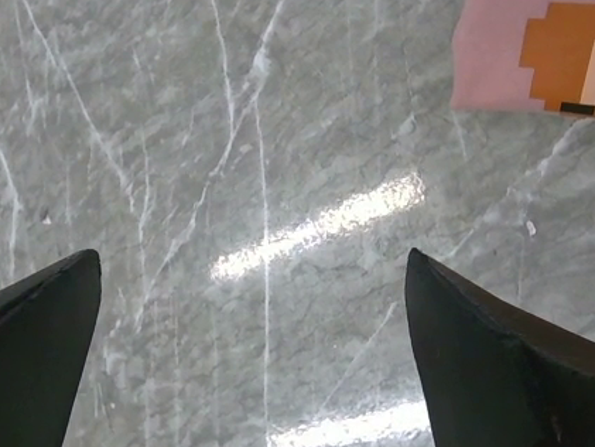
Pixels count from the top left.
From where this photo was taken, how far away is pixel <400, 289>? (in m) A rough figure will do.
0.32 m

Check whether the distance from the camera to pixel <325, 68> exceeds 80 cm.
no

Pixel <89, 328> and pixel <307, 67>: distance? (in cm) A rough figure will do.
24 cm

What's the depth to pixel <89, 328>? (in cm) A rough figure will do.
14 cm

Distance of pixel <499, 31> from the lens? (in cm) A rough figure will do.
25 cm

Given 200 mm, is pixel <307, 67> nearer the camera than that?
no

